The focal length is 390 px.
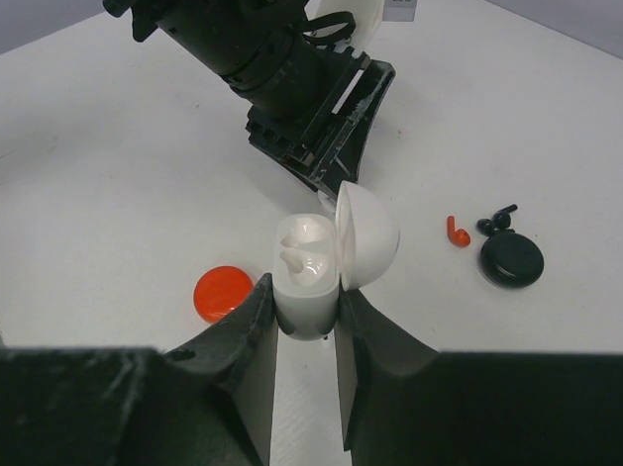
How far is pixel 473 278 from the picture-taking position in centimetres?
32.2

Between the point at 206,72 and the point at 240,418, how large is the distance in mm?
503

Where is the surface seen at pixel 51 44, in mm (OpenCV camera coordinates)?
(-367, -266, 540)

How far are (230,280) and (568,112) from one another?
1.342 ft

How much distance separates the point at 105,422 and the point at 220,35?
0.731 ft

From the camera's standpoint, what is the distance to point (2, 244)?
14.11 inches

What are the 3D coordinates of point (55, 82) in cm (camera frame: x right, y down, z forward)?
(-32.7, -19.3, 49.1)

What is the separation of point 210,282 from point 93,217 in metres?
0.16

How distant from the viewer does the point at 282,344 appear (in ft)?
0.98

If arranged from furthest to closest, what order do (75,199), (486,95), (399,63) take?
(399,63), (486,95), (75,199)

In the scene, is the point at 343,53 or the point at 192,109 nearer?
the point at 343,53

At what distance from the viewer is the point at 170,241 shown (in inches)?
13.89

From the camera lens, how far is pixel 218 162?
404 millimetres

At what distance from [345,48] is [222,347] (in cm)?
24.5

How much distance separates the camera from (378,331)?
9.0 cm

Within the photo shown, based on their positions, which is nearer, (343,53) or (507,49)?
(343,53)

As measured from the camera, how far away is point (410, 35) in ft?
1.70

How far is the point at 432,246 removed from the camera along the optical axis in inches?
13.37

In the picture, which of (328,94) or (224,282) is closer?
(328,94)

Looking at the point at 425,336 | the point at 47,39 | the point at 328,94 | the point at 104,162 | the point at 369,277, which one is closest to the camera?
the point at 369,277

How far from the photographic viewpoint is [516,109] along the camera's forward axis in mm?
432

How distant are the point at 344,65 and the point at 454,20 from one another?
14.64 inches

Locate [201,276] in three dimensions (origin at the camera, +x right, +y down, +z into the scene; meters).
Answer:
(-0.089, 0.035, 0.310)
